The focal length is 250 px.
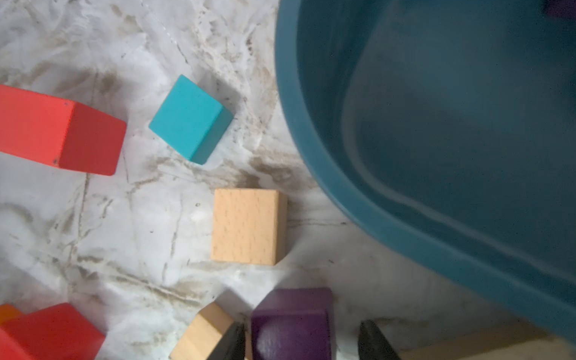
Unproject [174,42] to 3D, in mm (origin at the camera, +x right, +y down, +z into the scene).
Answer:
(-64, -72, 151)

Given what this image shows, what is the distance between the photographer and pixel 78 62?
0.538ft

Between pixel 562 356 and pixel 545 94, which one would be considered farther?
pixel 545 94

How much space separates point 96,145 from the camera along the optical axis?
0.136 meters

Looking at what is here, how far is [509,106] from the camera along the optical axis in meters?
0.106

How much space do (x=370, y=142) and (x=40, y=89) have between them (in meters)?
0.200

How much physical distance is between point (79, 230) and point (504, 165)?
0.218 meters

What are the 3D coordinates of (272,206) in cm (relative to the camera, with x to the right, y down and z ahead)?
(-0.6, 1.0, 10.6)

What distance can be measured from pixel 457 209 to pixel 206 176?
122 millimetres

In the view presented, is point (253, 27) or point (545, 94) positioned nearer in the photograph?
point (545, 94)

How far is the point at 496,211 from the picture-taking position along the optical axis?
103 millimetres

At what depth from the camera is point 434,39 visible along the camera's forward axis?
11.6 cm

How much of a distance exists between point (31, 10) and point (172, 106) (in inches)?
5.36

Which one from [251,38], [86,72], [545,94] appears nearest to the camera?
[545,94]

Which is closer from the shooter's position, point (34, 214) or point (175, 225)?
point (175, 225)

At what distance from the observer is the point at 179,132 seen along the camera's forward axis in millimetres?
127

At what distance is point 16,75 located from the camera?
0.570 ft

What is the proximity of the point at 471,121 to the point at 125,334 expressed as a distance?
19.6 centimetres

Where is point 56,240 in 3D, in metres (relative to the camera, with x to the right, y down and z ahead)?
(-0.132, 0.033, 0.153)

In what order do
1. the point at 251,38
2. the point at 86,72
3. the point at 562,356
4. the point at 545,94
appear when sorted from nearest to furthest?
the point at 562,356 → the point at 545,94 → the point at 251,38 → the point at 86,72

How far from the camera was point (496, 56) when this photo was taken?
10.9 cm

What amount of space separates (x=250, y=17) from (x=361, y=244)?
125 mm

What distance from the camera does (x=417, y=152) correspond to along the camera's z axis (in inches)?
4.42
